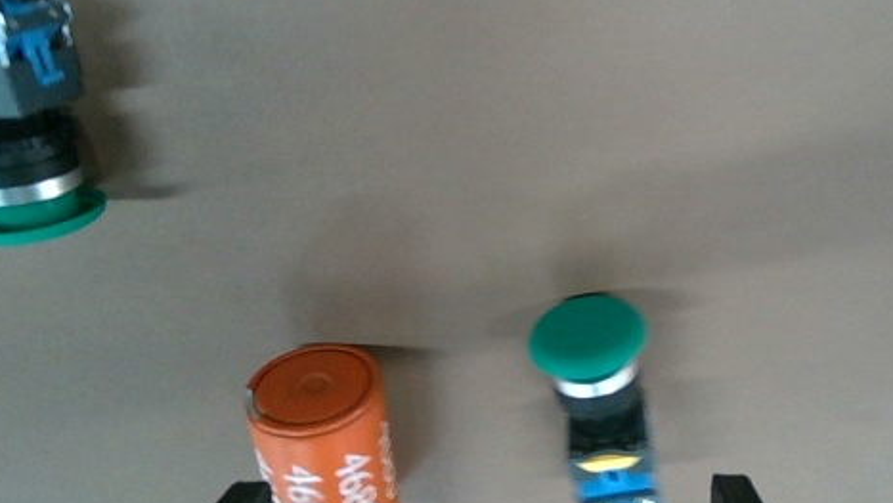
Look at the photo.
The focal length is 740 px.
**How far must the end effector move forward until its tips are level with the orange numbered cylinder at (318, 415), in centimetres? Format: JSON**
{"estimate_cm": 7.5}

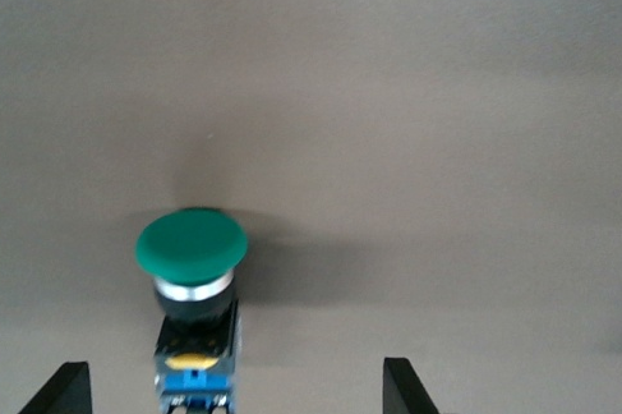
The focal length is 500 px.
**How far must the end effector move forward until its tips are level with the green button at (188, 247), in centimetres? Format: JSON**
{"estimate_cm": 1.0}

